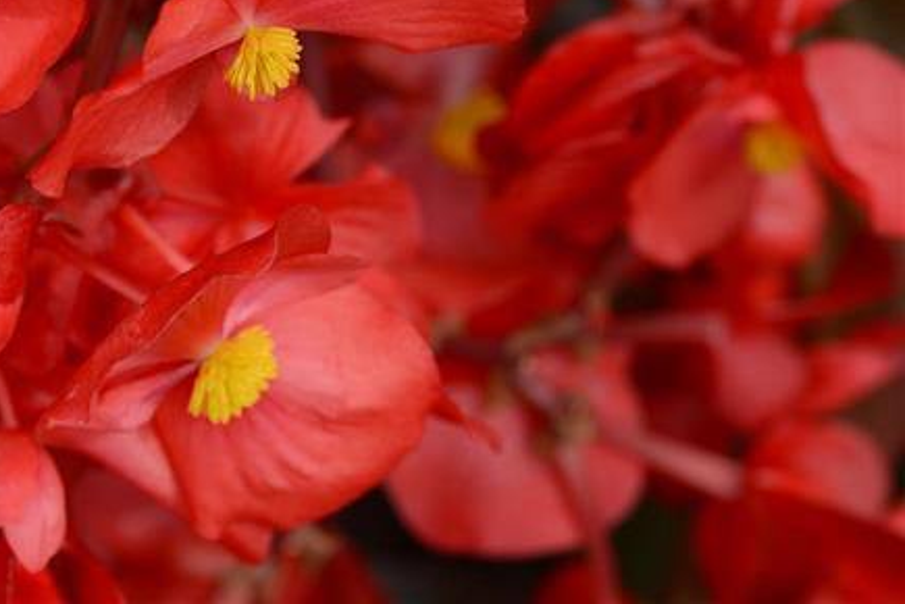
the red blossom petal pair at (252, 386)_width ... 31 millimeters
